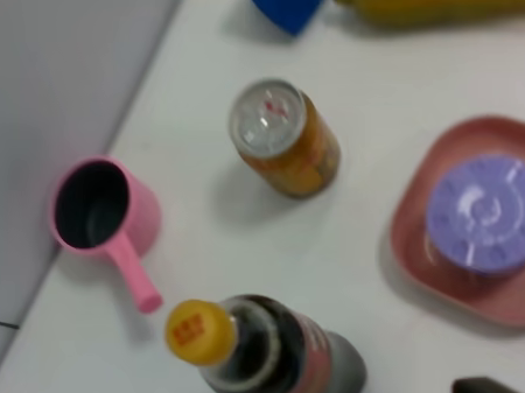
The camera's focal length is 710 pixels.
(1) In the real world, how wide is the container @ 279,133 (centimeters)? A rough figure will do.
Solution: For the container @ 279,133, the width is 6 cm.
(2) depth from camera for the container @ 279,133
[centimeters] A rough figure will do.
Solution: The container @ 279,133 appears at a camera distance of 48 cm.
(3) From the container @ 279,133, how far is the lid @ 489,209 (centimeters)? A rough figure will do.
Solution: distance from the container @ 279,133 to the lid @ 489,209 is roughly 14 cm
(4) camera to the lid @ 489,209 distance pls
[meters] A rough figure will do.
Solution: From where the picture was taken, the lid @ 489,209 is about 0.45 m away.
